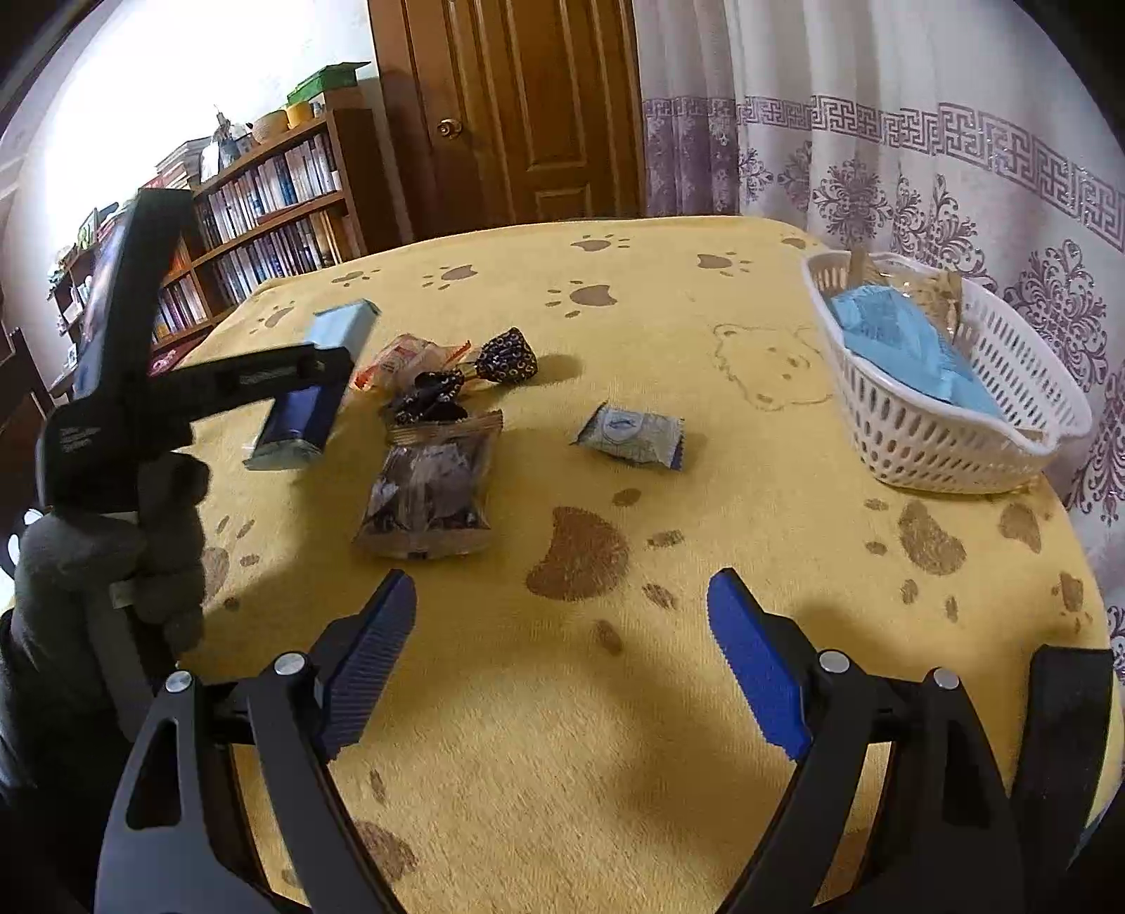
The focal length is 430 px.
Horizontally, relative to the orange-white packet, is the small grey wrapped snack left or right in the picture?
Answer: right
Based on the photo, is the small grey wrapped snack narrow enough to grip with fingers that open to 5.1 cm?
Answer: yes
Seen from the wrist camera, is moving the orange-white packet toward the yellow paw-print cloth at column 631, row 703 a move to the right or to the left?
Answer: right
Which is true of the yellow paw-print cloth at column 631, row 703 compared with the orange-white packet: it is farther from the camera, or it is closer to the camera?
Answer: closer
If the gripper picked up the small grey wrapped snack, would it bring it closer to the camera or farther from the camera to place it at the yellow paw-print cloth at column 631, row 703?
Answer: closer
